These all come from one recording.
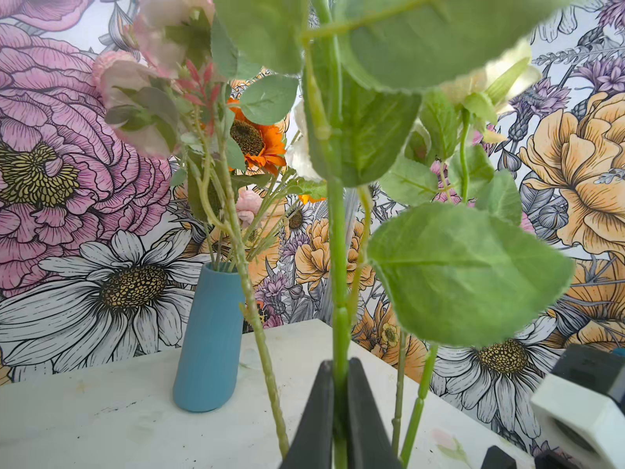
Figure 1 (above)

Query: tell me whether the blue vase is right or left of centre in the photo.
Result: left
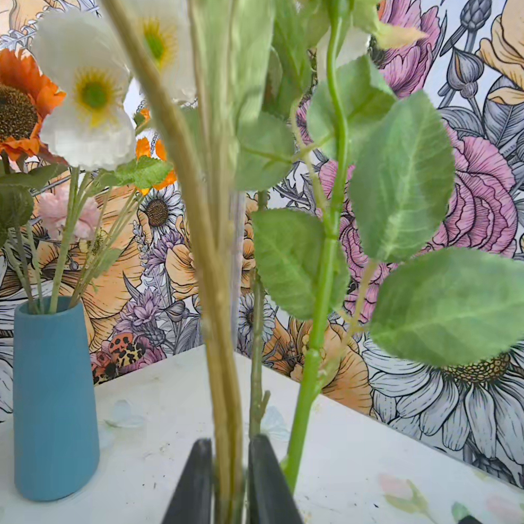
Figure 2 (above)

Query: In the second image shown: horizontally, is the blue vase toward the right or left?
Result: left
